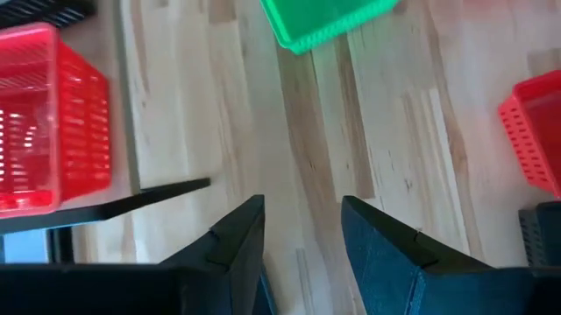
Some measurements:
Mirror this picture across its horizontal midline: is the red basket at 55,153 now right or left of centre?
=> left
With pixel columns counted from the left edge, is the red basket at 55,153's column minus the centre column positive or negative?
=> negative
